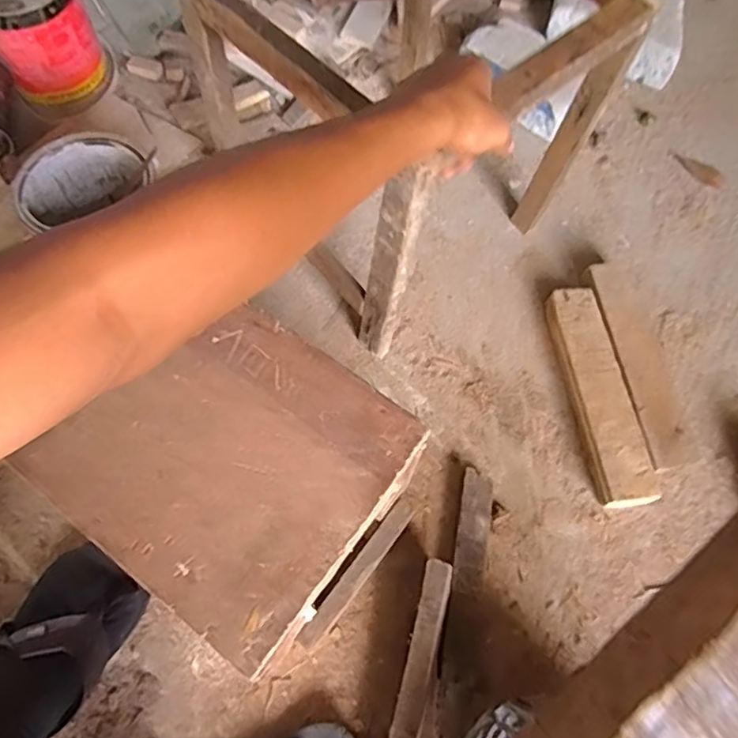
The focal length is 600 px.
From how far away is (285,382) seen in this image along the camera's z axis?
19.52 inches

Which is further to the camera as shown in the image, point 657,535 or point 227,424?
point 657,535

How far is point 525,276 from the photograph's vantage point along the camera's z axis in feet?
2.62

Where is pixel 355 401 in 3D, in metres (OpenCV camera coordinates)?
(-0.011, 0.026, 0.491)

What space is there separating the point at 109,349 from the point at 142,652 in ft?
1.60

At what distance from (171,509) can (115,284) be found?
259mm

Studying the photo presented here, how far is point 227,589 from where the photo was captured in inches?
16.88

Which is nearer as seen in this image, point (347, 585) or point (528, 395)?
point (347, 585)

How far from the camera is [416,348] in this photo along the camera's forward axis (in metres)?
0.75

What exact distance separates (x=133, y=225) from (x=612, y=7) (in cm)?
48.4

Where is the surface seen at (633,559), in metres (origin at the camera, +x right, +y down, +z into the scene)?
(0.285, 0.205, 0.658)

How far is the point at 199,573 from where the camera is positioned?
1.417ft

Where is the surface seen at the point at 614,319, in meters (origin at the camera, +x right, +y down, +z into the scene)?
(0.301, -0.061, 0.735)

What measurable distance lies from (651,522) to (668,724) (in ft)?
1.99

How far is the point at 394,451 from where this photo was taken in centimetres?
47.4

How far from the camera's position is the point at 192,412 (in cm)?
47.8

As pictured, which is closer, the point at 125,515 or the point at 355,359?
the point at 125,515

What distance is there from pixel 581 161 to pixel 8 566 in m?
0.91

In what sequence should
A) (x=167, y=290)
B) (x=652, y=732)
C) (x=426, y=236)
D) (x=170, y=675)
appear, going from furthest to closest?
(x=426, y=236), (x=170, y=675), (x=167, y=290), (x=652, y=732)

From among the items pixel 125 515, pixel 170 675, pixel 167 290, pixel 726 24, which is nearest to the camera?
pixel 167 290

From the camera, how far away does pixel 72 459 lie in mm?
457

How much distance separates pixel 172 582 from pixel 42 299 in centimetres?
28.1

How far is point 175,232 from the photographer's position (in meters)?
0.25
